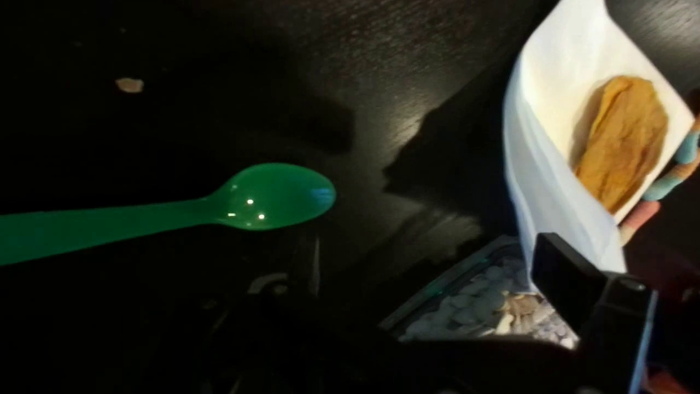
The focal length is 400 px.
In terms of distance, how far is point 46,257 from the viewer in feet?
0.553

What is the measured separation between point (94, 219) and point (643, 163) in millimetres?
307

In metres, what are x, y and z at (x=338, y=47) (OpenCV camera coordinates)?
(-0.006, -0.066, 0.176)

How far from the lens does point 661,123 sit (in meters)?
0.250

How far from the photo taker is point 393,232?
230 millimetres

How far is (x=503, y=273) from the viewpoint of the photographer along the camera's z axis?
0.254 metres

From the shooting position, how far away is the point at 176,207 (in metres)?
0.168

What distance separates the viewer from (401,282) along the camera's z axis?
248 mm

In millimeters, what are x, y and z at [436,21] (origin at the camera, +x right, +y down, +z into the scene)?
(39, -83, 187)

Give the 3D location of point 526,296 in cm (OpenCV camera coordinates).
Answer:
(10.3, 5.8, 23.8)

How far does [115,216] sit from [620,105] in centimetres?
27.2

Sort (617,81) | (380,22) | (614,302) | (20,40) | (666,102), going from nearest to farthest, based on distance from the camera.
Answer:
(614,302), (20,40), (380,22), (617,81), (666,102)

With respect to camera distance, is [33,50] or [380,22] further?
[380,22]

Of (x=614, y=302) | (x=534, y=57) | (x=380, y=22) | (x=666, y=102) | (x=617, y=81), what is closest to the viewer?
(x=614, y=302)

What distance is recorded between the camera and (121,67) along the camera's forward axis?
0.493ft

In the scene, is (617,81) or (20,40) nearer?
(20,40)

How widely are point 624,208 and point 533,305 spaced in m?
0.115

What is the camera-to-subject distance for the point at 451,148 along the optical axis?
0.220 m

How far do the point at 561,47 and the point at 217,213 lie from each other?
19.3 cm

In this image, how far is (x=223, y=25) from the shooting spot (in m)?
0.157

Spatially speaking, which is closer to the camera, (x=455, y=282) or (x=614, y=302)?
(x=614, y=302)

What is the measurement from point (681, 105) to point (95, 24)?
1.097 feet

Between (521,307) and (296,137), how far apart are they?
0.164 meters
